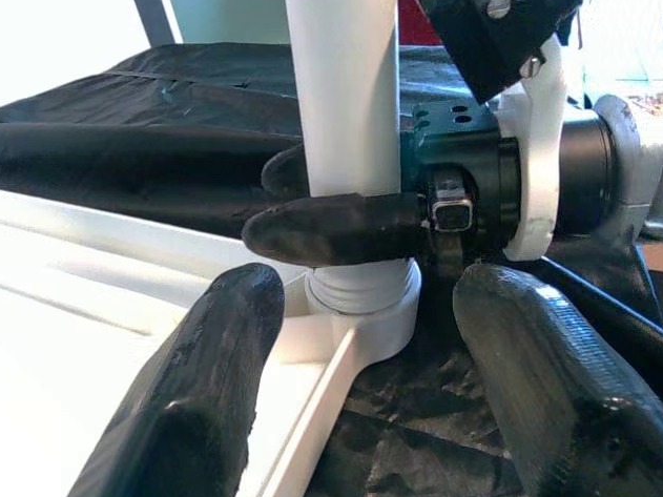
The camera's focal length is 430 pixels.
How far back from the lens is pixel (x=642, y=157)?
139 mm

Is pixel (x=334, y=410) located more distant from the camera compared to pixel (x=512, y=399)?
yes

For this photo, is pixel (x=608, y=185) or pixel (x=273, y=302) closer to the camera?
pixel (x=273, y=302)

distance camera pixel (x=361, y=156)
151 mm

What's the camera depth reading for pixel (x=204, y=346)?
66 mm

